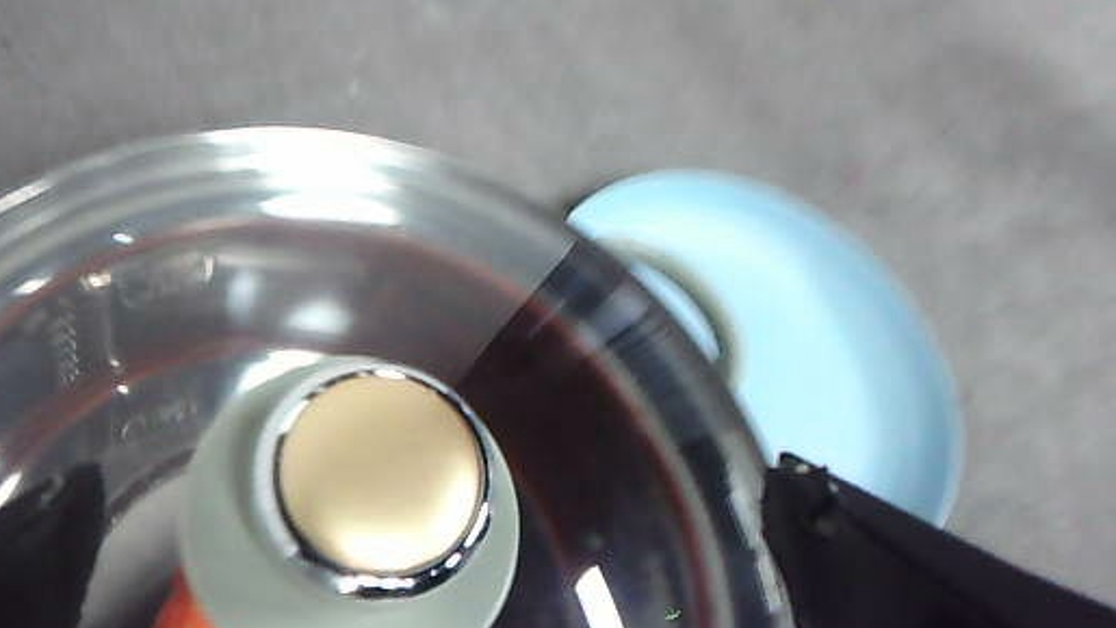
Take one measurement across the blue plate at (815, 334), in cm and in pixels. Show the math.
Actual size ≈ 20.1 cm
Edges: (666, 171), (950, 507)
Size in the image = √((950 - 666)² + (507 - 171)²) = 440 px
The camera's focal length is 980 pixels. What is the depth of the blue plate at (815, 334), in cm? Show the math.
Distance = focal length · actual size / size in the image = 980 · 20.1 / 440 = 44.8 cm
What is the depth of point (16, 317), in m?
0.25
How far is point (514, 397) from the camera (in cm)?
31.9
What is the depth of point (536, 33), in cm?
54.2
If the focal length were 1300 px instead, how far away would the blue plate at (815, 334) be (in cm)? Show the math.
Distance = focal length · actual size / size in the image = 1300 · 20.1 / 440 = 59.4 cm
